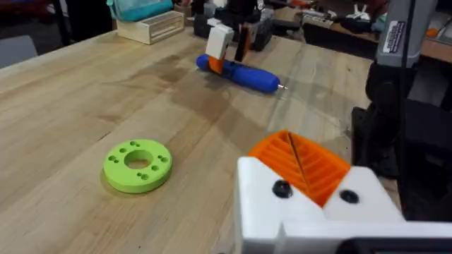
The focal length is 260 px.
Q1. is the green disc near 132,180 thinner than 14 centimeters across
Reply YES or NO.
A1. YES

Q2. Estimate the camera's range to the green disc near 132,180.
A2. 12.7 inches

